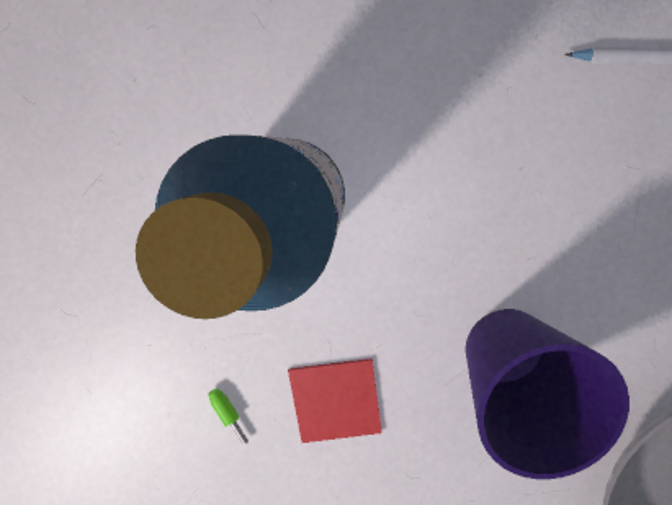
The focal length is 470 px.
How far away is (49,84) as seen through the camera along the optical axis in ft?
0.866

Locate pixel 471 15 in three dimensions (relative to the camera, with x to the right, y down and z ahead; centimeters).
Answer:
(7.0, -11.9, 24.4)

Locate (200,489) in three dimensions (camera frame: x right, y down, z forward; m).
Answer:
(-0.089, 0.159, 0.314)

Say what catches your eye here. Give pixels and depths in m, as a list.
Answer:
- bottle (228, 237): 0.116 m
- plug (226, 412): 0.290 m
- tile (336, 401): 0.291 m
- cup (542, 396): 0.258 m

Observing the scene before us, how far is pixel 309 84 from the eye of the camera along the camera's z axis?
256 mm

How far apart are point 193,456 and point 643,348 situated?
0.296m

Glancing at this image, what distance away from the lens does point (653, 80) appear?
244 millimetres

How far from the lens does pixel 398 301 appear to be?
27.8 centimetres

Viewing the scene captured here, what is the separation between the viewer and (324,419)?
29.4cm

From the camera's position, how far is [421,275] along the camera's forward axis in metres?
0.274

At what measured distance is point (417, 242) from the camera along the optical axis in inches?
10.64

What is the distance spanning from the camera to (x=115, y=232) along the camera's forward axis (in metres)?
0.279

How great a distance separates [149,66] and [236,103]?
4.6 cm
